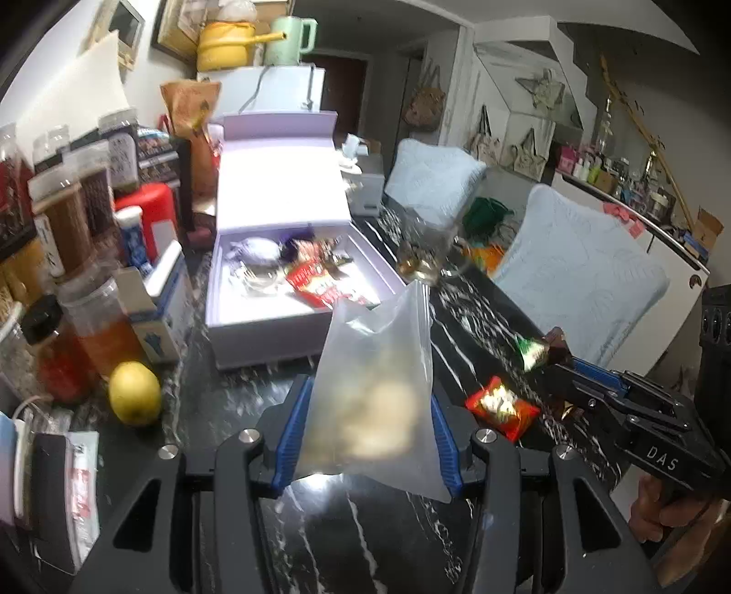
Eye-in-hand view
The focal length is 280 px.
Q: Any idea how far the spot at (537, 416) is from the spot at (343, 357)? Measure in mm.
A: My estimate is 286 mm.
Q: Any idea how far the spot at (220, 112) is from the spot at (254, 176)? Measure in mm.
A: My estimate is 727 mm.
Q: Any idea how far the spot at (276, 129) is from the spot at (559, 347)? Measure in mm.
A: My estimate is 568 mm.
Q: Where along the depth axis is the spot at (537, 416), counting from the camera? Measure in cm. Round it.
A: The depth is 26 cm.
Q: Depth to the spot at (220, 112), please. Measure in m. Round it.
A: It's 0.78 m away.
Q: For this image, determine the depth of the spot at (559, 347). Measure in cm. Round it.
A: Roughly 14 cm.
